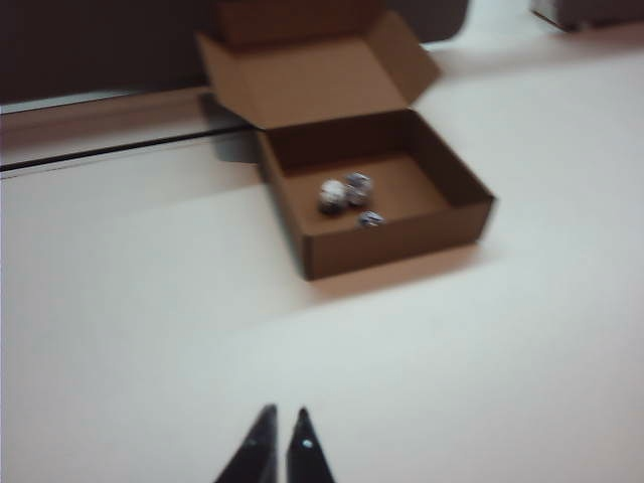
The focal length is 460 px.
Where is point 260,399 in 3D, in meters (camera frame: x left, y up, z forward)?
(0.057, -0.127, 0.370)

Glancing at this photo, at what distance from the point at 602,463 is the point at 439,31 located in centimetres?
73.0

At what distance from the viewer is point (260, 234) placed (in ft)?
1.656

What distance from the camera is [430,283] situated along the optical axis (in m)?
0.466

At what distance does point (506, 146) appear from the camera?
65.1 centimetres

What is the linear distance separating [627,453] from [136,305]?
0.431 m

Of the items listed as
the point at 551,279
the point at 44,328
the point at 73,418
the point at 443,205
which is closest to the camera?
the point at 73,418

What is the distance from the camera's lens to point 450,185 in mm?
543

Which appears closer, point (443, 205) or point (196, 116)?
point (443, 205)

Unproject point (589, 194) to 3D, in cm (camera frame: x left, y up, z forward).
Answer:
(-32.6, 6.1, 58.0)

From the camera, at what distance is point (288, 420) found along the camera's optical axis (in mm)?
359

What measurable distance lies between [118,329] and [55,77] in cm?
44.3

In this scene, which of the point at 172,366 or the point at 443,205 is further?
the point at 443,205

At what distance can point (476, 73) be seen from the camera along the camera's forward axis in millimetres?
811

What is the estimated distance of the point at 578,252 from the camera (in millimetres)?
507

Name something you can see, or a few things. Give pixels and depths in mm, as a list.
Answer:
- box (443, 224): 463 mm

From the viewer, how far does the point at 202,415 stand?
35.9 cm

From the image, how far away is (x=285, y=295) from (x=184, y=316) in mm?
95
